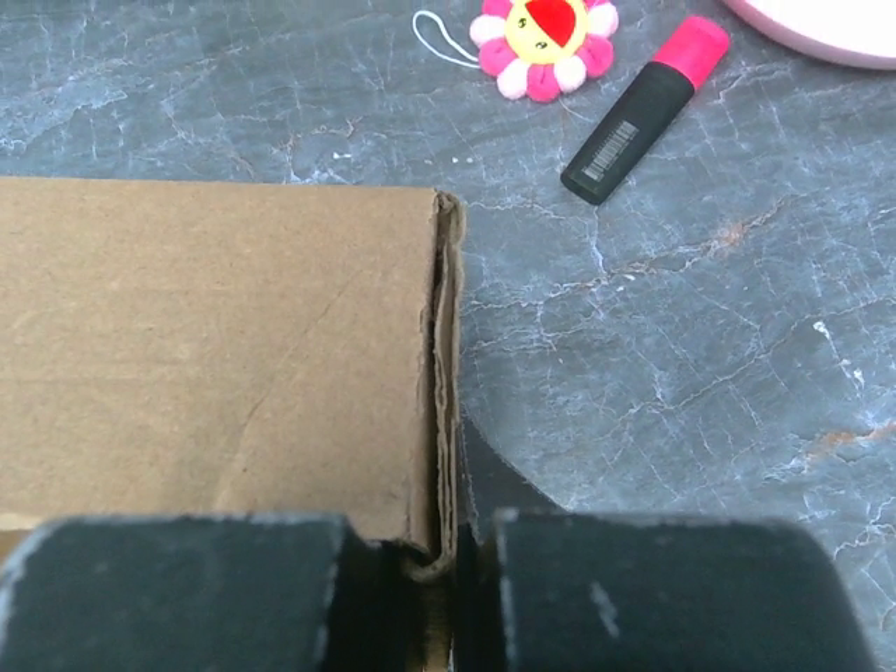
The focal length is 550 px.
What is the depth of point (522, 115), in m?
0.273
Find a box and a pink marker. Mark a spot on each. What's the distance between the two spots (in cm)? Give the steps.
Box: at (219, 346), depth ~ 8.9 cm
Pink marker: at (667, 83), depth ~ 25.4 cm
Difference in the image plane ~ 18.5 cm
Depth difference = 25.4 - 8.9 = 16.5 cm
Straight-line distance = sqrt(difference in the image plane**2 + depth difference**2) = sqrt(18.5**2 + 16.5**2) = 24.8 cm
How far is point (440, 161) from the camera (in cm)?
27.1
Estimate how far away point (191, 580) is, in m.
0.031
